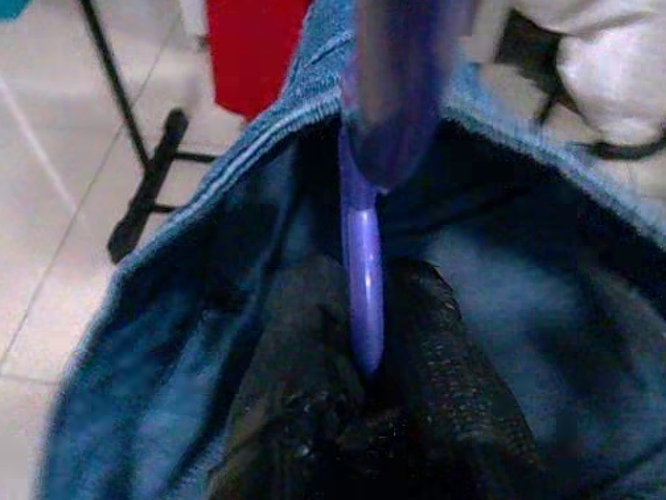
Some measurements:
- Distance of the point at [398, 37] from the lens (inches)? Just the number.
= 2.4
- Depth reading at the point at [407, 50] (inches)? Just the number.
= 2.4
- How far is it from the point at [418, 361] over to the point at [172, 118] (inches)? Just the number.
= 42.9
